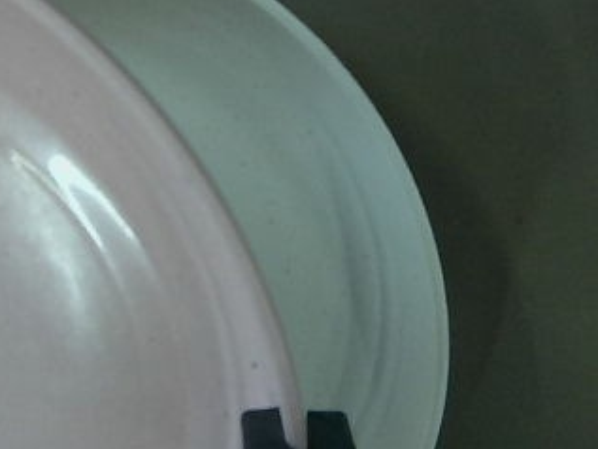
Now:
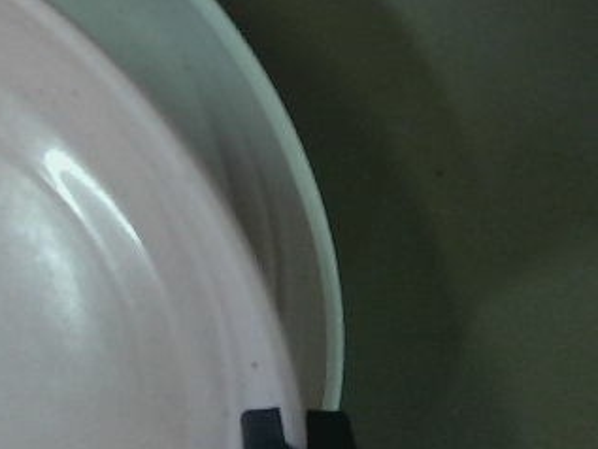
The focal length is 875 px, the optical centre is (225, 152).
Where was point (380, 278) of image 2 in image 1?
[467, 311]
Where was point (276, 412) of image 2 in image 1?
on the gripper
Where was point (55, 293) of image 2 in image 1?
moved
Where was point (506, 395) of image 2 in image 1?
[577, 414]
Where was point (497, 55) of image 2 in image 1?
[568, 123]
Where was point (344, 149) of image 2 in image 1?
[439, 201]
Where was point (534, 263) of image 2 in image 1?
out of view
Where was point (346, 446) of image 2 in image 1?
on the gripper
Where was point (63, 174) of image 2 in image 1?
moved
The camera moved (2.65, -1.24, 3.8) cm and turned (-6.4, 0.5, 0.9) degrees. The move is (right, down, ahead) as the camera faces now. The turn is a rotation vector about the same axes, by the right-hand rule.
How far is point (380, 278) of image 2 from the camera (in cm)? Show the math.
Match in image 1: (467, 311)
Lens distortion: small
With the camera's turn undone = (467, 311) rotated by (6.4, -0.5, -0.9) degrees = (457, 208)
Disparity in x = 457 - 380 = 77 px
Pixels from centre = 457 - 225 = 232 px
Depth = (focal length · move right - pixels from centre · move ahead) / disparity = (875 · 2.65 - 232 · 3.8) / 77 = (2318.75 - 881.6) / 77 = 1437.15 / 77 = 18.7 cm
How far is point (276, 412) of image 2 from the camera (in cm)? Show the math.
Match in image 1: it moves with the camera, so can't triangulate
Depth ≈ 15.8 cm
